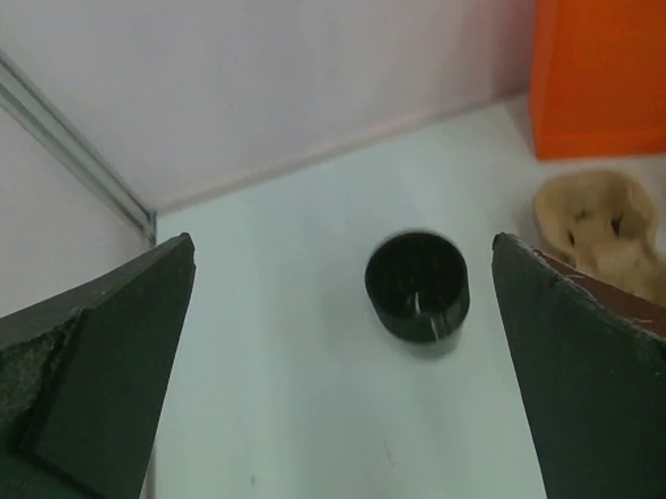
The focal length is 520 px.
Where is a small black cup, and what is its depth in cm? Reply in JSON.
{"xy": [416, 271], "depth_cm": 50.3}
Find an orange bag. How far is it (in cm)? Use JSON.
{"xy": [648, 58], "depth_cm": 50.0}
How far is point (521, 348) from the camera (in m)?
0.124
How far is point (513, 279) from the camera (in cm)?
12.9
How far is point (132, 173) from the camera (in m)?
0.704
